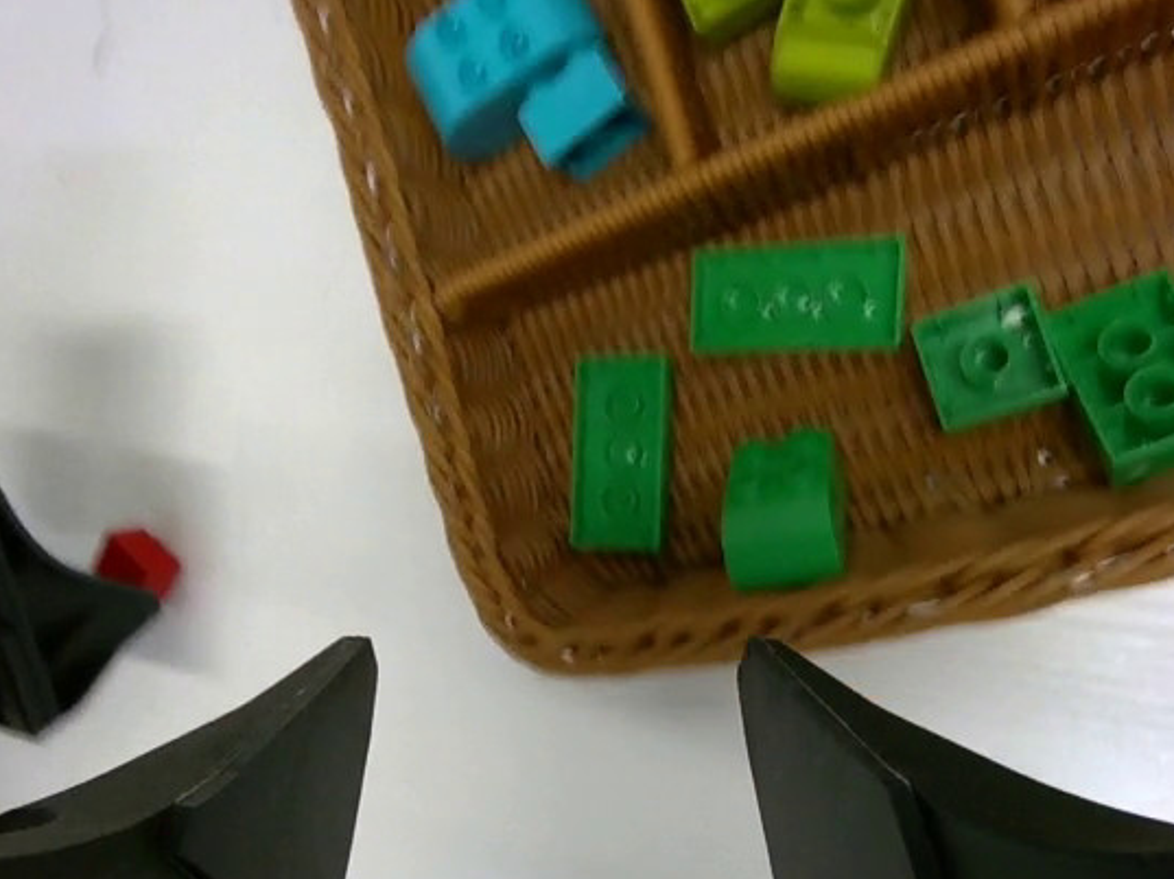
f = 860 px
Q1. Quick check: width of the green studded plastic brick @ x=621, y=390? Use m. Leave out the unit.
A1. 0.032

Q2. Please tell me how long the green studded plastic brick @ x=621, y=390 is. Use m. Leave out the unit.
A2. 0.064

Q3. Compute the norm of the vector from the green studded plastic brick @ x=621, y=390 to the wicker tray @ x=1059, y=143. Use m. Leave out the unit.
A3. 0.144

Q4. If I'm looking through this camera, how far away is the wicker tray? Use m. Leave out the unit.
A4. 0.240

